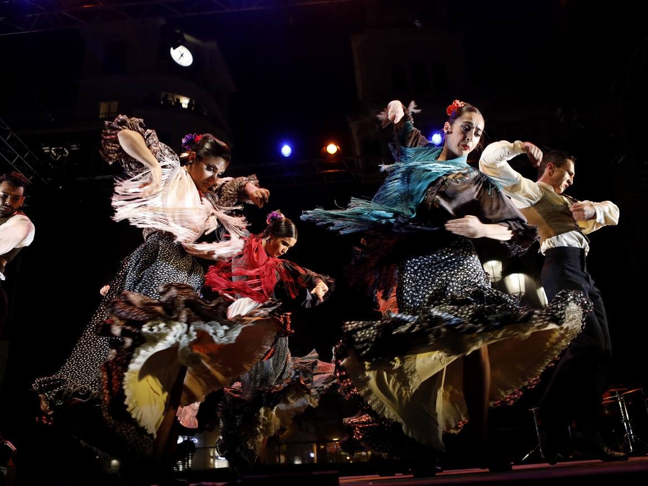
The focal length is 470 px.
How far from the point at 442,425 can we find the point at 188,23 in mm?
10024

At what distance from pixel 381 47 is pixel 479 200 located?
37.0 ft

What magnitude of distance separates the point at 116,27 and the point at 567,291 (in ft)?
51.6

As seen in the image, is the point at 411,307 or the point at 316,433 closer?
the point at 411,307

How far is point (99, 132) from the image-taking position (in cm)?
1249

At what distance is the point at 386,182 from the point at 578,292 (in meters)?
1.06

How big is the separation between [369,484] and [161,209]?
71.3 inches

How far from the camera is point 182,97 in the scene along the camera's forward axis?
1407cm

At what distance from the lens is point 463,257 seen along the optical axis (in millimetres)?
2271

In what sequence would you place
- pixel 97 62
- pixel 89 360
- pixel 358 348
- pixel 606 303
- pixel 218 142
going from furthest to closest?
pixel 97 62 → pixel 606 303 → pixel 218 142 → pixel 89 360 → pixel 358 348

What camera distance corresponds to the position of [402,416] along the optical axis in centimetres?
216

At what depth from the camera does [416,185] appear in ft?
7.92

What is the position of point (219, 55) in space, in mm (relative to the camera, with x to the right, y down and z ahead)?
(-3631, -6503, 16092)

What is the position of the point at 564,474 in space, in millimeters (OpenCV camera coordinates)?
(663, 641, 1343)

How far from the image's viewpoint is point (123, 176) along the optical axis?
14.3 feet

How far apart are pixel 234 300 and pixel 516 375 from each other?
1.65 metres

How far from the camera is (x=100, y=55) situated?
14.1 meters

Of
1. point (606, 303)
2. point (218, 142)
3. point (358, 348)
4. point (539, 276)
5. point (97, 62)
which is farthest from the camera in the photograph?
point (97, 62)

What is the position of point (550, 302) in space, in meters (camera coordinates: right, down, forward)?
(1.05, 0.28, 2.26)

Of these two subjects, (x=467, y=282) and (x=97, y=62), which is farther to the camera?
(x=97, y=62)

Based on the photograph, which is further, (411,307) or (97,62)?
(97,62)

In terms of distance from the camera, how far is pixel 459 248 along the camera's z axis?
2.30 meters

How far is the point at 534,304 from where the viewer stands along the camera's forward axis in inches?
324
